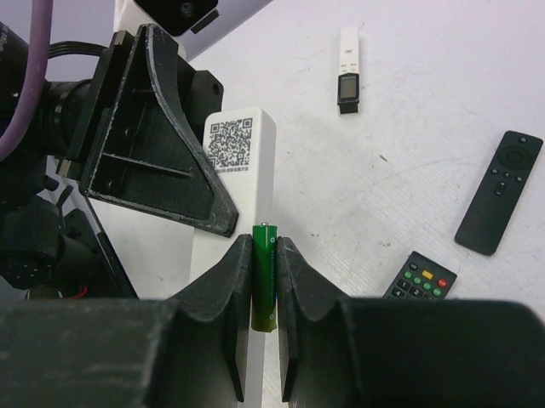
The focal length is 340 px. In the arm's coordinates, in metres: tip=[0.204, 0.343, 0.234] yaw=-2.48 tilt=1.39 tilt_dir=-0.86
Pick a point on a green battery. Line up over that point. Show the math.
Green battery: at (264, 285)
Going straight down, the gripper lands at: (264, 244)
Offset right in the image ≈ 0.001 m
Offset up in the image ≈ -0.020 m
Image right, in the arm's axes = (cos(yaw), sin(yaw)) = (cos(-2.48), sin(-2.48)) = (-0.789, -0.614)
Image up, in the arm's axes = (-sin(yaw), cos(yaw)) = (0.614, -0.789)
Move = offset right × image right + offset up × image up = 0.001 × (-0.789, -0.614) + (-0.020) × (0.614, -0.789) = (-0.013, 0.015) m
Target = tip + move = (0.204, 0.343) + (-0.013, 0.015) = (0.191, 0.358) m
Length of the move = √((-0.013)² + 0.015²) = 0.01985 m
Lined up before the move (within 0.02 m)? 0.01985 < 0.02, so yes
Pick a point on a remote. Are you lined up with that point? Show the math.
Remote: at (483, 225)
Going straight down, the gripper lands at: (264, 244)
Offset right in the image ≈ 0.167 m
Offset up in the image ≈ 0.091 m
Image right, in the arm's axes = (cos(yaw), sin(yaw)) = (cos(-2.48), sin(-2.48)) = (-0.789, -0.614)
Image up, in the arm's axes = (-sin(yaw), cos(yaw)) = (0.614, -0.789)
Move = offset right × image right + offset up × image up = 0.167 × (-0.789, -0.614) + 0.091 × (0.614, -0.789) = (-0.076, -0.174) m
Target = tip + move = (0.204, 0.343) + (-0.076, -0.174) = (0.128, 0.169) m
Length of the move = √((-0.076)² + (-0.174)²) = 0.190 m
Lined up (within 0.02 m)? 0.190 ≥ 0.02, so no
